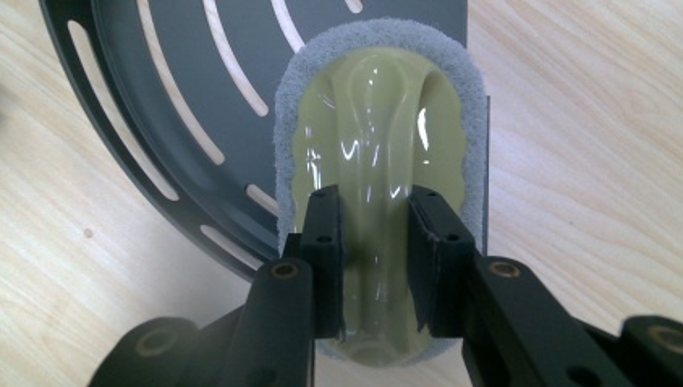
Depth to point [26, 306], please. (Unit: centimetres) Around 24 cm.
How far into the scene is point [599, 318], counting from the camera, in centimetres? It's 22 cm away.
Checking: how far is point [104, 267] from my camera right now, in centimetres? Estimated at 23 cm.
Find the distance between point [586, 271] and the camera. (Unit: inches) 8 in from the camera.
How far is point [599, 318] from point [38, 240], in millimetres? Roughly 365 mm.
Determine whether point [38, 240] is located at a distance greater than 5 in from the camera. yes
